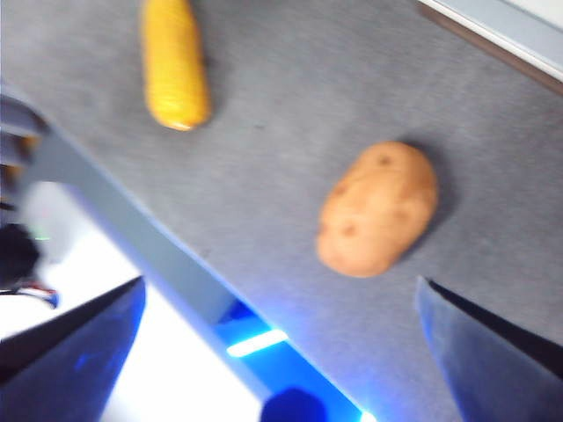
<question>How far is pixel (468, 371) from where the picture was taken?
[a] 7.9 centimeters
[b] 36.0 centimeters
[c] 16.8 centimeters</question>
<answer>[a] 7.9 centimeters</answer>
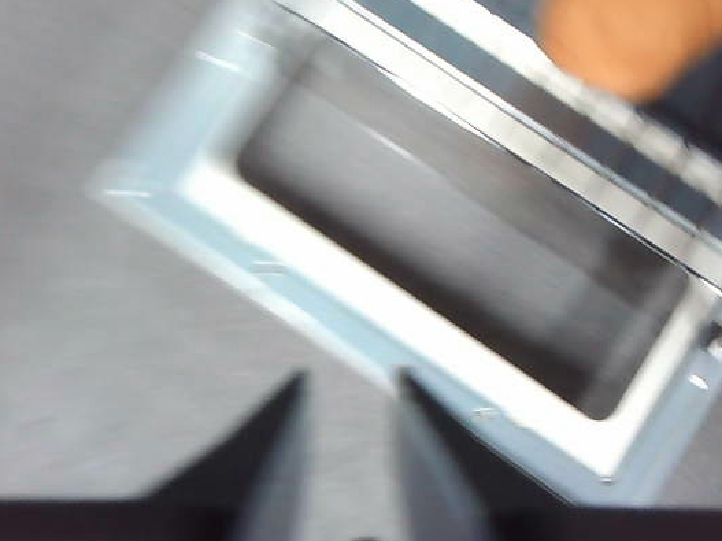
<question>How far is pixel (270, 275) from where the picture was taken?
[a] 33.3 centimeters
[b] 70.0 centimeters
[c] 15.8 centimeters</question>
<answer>[a] 33.3 centimeters</answer>
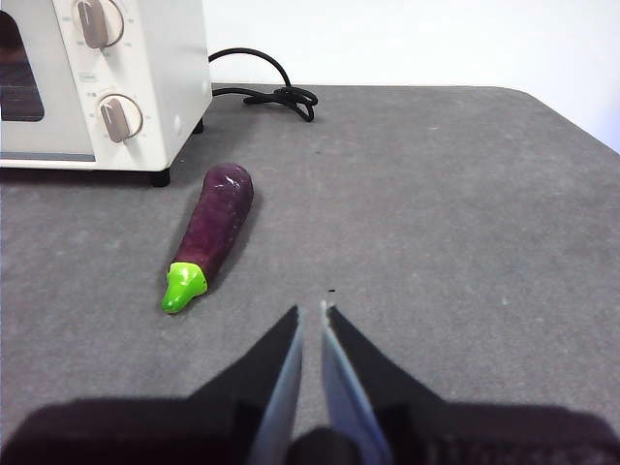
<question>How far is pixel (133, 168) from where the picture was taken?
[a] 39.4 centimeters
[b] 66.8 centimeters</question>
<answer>[a] 39.4 centimeters</answer>
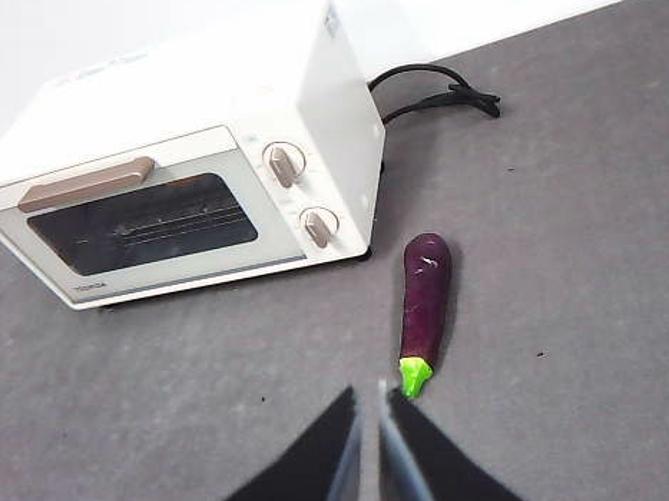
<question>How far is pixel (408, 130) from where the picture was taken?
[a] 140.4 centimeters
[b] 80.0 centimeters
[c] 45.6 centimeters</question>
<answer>[b] 80.0 centimeters</answer>
